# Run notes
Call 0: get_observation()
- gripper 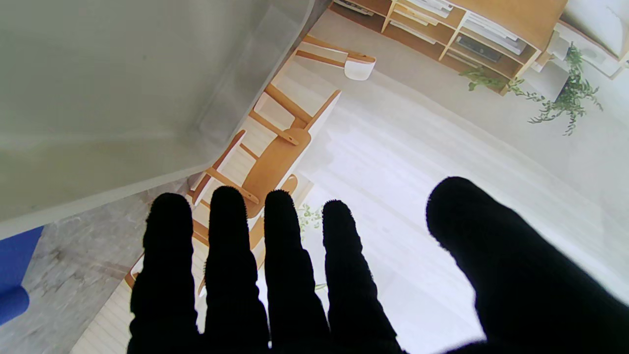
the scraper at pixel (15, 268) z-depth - 19.1 cm
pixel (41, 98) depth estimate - 13.9 cm
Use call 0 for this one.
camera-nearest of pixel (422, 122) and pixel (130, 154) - pixel (130, 154)
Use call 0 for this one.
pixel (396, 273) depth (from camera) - 40.0 cm
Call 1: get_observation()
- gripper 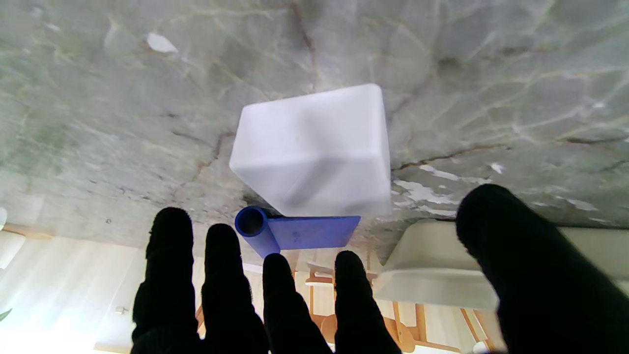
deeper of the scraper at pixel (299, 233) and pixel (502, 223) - the scraper at pixel (299, 233)
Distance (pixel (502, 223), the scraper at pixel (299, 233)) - 20.9 cm
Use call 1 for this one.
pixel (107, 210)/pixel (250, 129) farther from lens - pixel (107, 210)
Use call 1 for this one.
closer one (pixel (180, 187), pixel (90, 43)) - pixel (90, 43)
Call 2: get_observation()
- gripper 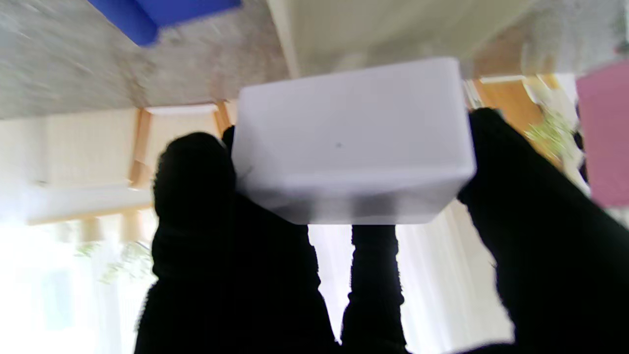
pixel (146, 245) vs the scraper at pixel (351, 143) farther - pixel (146, 245)
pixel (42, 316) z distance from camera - 38.2 cm
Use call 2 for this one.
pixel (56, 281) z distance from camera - 39.5 cm
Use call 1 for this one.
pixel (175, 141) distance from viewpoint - 14.5 cm
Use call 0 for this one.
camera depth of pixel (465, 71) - 44.0 cm
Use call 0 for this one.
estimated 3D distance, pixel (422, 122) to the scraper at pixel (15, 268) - 49.1 cm
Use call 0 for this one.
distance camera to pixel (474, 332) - 37.9 cm
